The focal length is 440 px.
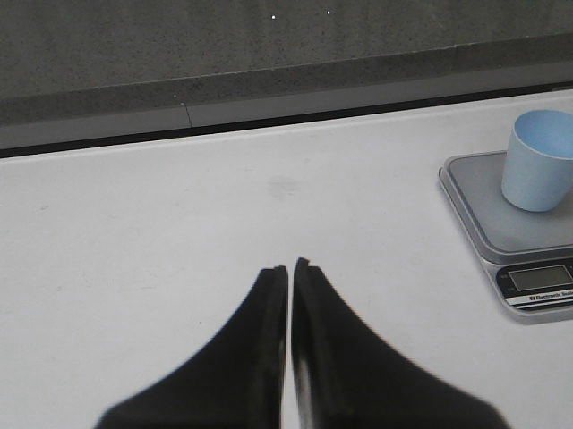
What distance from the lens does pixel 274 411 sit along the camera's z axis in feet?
0.26

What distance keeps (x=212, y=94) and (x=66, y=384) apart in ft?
1.25

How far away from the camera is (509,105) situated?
0.64 meters

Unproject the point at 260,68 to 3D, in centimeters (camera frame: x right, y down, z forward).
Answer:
(-3.5, -16.7, 58.3)

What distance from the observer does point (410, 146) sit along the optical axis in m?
0.60

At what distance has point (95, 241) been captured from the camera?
0.52 metres

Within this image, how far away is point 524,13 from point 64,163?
2.249 feet

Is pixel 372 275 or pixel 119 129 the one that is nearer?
pixel 372 275

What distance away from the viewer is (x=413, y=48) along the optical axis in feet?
1.93

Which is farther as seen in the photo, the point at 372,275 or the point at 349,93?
the point at 349,93

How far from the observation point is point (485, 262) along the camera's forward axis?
437 millimetres

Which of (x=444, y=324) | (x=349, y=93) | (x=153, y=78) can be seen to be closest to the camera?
(x=444, y=324)

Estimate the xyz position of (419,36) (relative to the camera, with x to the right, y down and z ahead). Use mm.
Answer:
(183, -219, 611)

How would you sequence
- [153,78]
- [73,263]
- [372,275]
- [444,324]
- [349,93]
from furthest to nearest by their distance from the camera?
[349,93], [153,78], [73,263], [372,275], [444,324]

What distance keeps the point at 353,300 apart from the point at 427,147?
0.26m

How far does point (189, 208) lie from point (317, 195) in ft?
0.52

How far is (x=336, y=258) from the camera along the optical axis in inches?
18.68

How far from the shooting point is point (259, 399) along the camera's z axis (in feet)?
0.20

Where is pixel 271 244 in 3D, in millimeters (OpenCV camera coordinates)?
(-18, 56, 495)

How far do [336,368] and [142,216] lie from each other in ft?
1.66

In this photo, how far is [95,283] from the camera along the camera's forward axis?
47.4 centimetres

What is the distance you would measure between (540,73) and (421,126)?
7.62 inches
